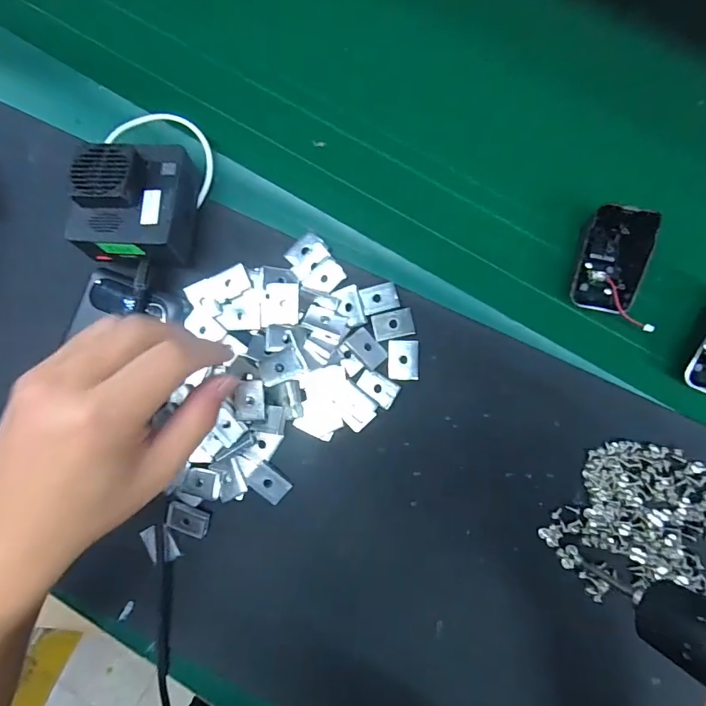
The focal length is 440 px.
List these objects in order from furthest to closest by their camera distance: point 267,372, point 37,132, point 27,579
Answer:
point 37,132
point 267,372
point 27,579

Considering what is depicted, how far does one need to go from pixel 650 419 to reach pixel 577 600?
133mm

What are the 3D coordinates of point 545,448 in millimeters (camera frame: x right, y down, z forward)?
(135, 67, 305)

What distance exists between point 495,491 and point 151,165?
1.072 ft

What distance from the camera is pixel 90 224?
0.285m

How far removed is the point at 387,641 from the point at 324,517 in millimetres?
92

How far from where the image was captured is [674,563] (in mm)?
291

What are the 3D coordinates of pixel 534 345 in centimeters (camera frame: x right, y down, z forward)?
(12.9, -0.5, 31.0)

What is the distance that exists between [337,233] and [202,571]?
0.865 feet

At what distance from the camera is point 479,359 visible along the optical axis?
0.311 meters

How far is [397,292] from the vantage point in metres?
0.314

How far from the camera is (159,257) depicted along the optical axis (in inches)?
12.45

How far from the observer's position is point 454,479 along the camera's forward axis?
12.06 inches

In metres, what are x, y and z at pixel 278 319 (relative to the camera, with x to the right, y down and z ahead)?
(-0.053, -0.023, 0.307)

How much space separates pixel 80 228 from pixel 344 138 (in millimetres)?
202

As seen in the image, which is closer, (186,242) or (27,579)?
(27,579)

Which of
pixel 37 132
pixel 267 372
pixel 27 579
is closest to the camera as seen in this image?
pixel 27 579

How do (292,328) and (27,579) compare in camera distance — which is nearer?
(27,579)

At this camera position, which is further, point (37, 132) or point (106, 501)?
point (37, 132)

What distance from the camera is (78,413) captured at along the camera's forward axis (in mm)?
176

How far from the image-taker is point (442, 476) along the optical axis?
0.307 meters

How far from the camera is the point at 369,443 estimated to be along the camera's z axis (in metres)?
0.309

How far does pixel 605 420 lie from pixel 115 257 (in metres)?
0.363
